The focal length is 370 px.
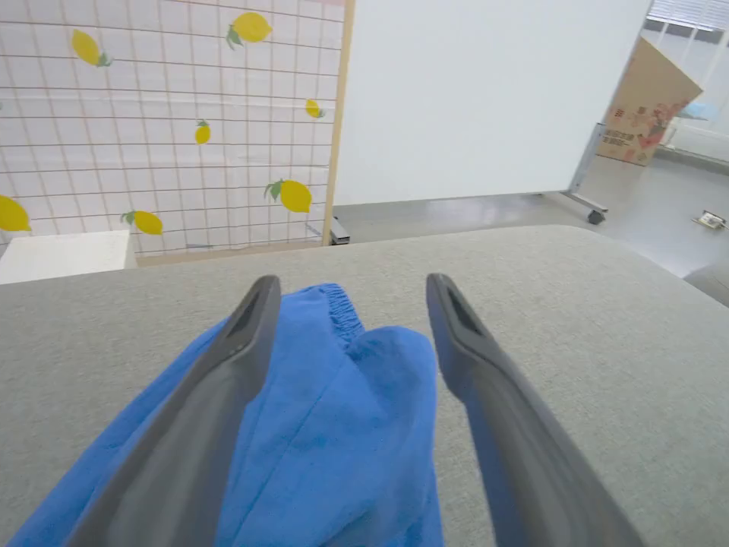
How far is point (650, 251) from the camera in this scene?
1469 mm

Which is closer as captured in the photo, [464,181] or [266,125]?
[266,125]

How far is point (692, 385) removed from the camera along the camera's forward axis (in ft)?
1.084

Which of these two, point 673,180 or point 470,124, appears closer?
point 470,124

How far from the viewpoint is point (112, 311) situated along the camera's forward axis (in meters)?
0.293

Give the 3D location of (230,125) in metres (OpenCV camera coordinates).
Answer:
(-0.278, -0.308, 0.736)

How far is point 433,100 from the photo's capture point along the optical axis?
106.8 centimetres

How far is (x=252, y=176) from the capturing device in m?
0.818

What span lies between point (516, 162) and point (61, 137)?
1.339m

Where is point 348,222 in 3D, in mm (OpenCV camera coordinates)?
(-53, -174, 1231)

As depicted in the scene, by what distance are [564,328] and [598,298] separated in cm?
9.3

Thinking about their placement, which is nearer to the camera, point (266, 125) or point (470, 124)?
point (266, 125)

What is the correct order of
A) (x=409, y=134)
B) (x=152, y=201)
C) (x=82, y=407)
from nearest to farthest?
1. (x=82, y=407)
2. (x=152, y=201)
3. (x=409, y=134)

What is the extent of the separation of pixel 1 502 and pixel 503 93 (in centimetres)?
134.9

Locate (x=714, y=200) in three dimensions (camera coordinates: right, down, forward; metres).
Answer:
(1.992, -0.417, 2.135)

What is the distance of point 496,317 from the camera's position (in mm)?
360

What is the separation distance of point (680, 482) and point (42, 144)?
95.6 centimetres

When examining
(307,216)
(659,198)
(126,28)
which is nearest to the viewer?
(126,28)

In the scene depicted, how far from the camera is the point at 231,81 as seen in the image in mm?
690

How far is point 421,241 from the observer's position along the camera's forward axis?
48.4 centimetres

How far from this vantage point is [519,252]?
0.493 meters

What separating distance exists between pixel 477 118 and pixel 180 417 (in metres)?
1.282

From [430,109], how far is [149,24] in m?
0.748
